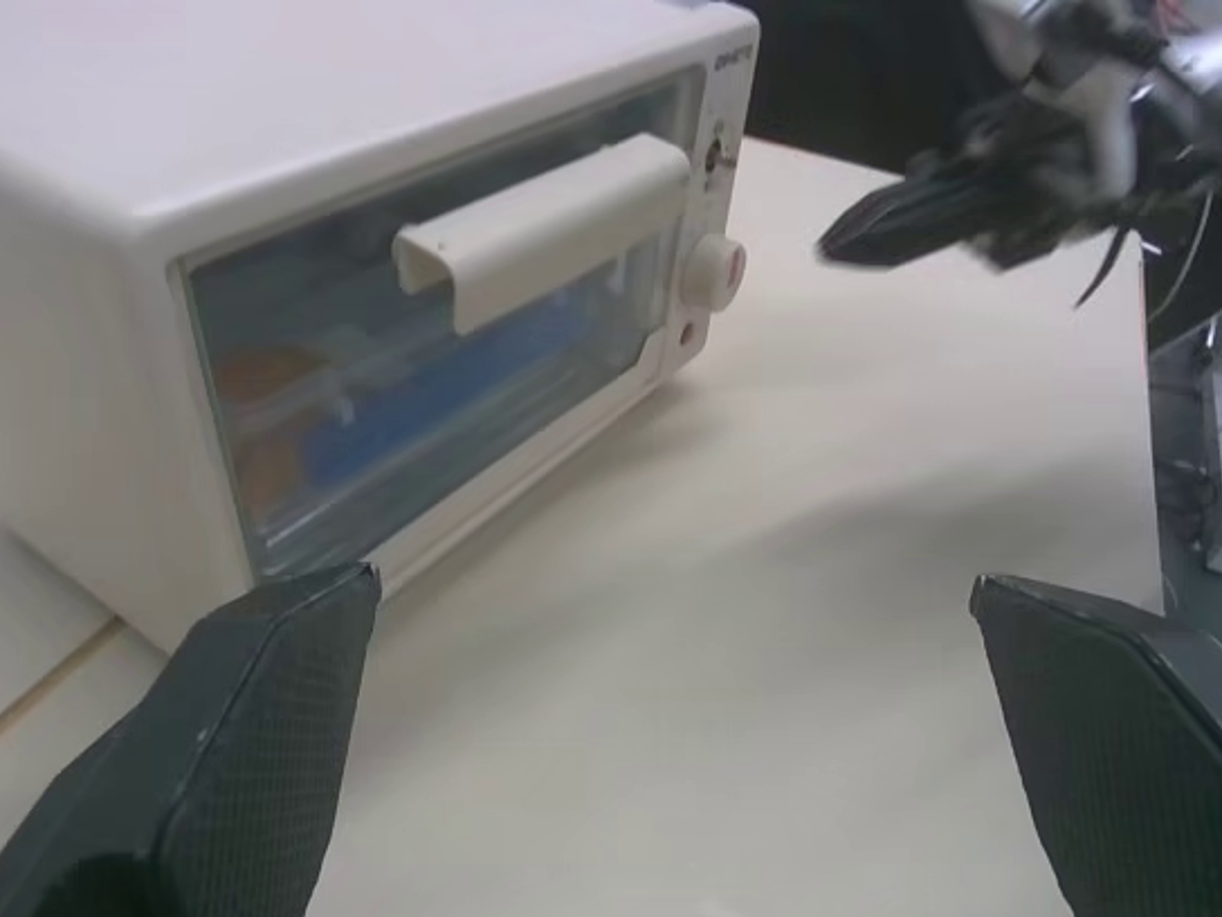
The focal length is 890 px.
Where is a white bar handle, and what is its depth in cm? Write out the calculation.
Position in the image: (515, 246)
Edges: (528, 180), (567, 281)
Span in pixels = √((567 − 528)² + (281 − 180)²) = 108 px
Actual span ≈ 3.2 cm
Distance from the camera = focal length × actual span ÷ span in pixels = 890 × 3.2 ÷ 108 = 26.4 cm
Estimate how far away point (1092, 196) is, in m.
0.32
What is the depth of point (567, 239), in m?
0.27
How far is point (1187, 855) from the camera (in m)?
0.07
